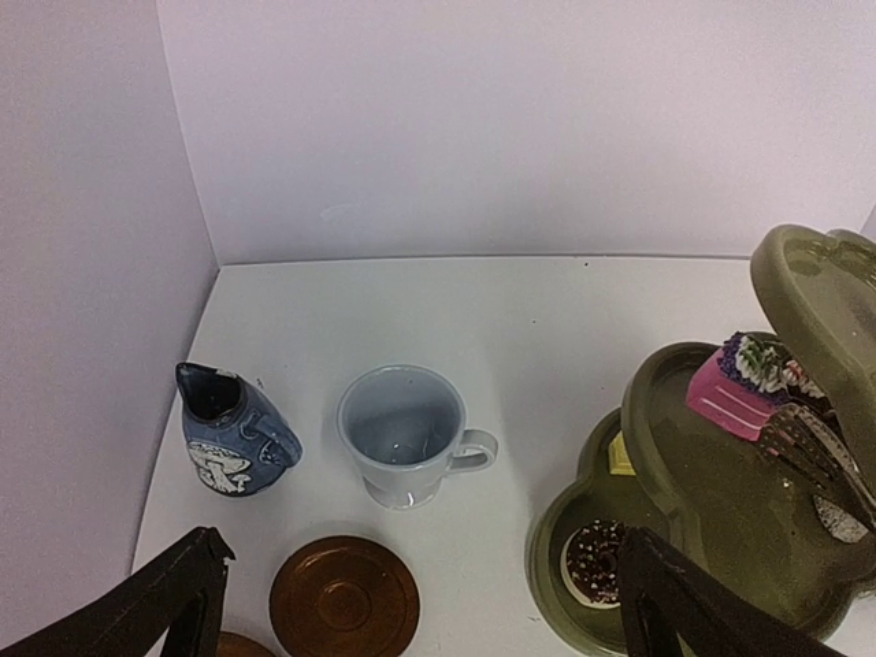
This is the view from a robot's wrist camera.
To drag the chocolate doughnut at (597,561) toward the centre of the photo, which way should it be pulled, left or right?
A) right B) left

B)

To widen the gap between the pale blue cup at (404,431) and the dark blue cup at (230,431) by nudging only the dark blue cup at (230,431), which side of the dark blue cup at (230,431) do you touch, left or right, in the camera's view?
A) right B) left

A)

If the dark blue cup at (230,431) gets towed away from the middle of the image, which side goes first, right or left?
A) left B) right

A)

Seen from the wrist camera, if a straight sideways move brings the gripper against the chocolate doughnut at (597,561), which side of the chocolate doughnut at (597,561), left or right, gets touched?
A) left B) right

A)

